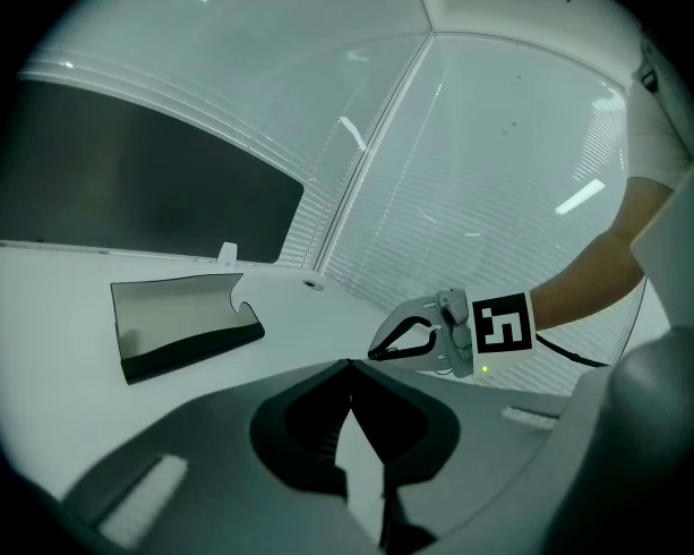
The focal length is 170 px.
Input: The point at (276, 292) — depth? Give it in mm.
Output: 355
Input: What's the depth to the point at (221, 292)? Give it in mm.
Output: 220
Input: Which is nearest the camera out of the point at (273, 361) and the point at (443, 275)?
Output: point at (273, 361)
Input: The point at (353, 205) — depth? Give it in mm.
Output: 623
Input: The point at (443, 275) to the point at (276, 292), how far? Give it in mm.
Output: 454
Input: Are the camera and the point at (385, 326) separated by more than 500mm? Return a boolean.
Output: false
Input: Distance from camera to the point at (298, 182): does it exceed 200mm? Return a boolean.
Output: true
